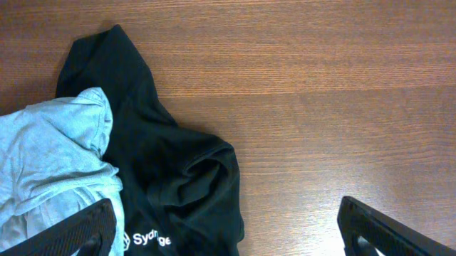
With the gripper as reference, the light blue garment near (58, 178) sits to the left.
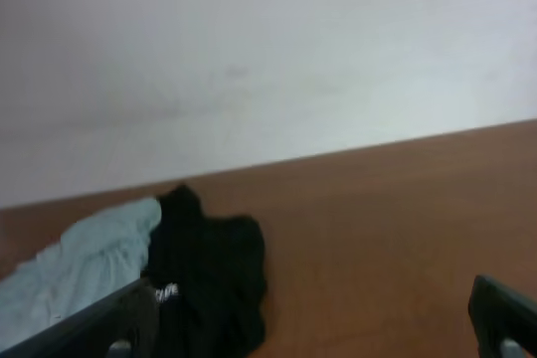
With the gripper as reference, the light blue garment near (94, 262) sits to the left.
